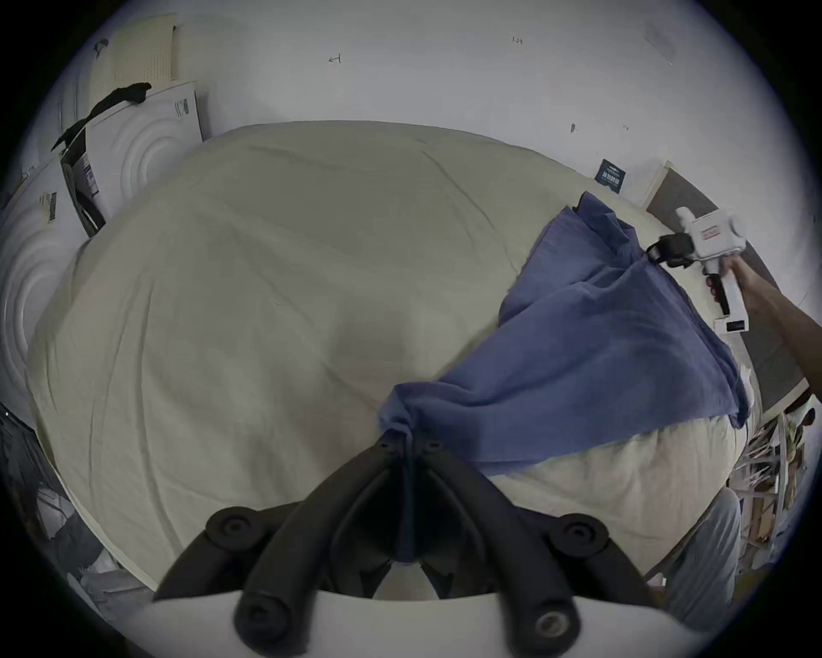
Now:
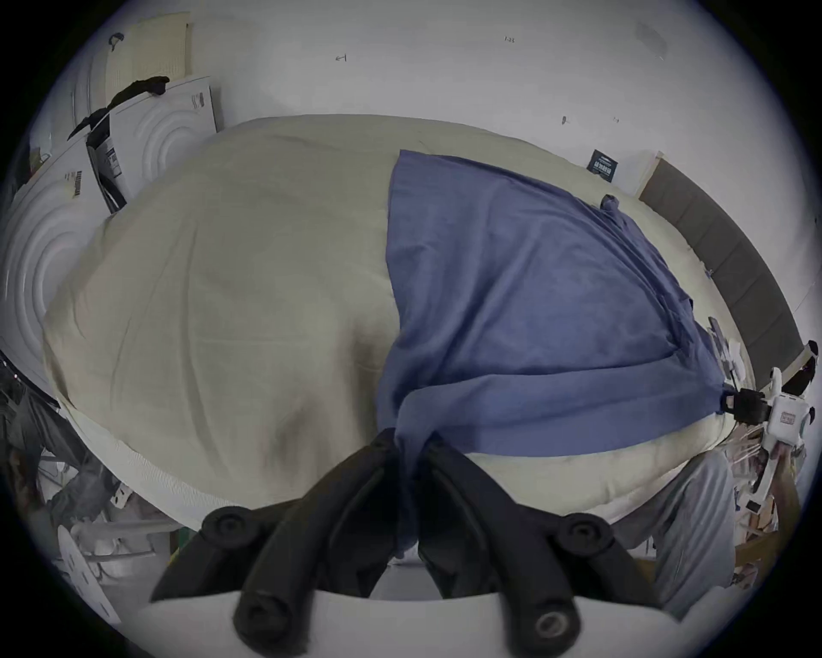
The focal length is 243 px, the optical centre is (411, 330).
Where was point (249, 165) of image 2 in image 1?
[218, 188]
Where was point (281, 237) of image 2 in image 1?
[241, 318]
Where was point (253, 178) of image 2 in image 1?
[218, 208]
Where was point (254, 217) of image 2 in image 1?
[209, 275]
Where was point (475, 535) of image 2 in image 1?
on the gripper
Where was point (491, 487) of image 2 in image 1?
on the gripper
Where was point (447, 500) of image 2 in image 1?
on the gripper
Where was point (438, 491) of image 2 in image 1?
on the gripper
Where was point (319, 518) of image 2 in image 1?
on the gripper
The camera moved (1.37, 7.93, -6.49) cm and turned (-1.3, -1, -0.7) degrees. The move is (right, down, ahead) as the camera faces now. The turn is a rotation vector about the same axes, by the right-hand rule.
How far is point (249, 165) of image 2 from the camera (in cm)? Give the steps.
Match in image 1: (218, 188)
Lens distortion: too large to triangulate
Estimated depth ≈ 31.4 cm
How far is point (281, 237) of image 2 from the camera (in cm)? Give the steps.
Match in image 1: (241, 318)
Lens distortion: too large to triangulate
Estimated depth ≈ 21.0 cm
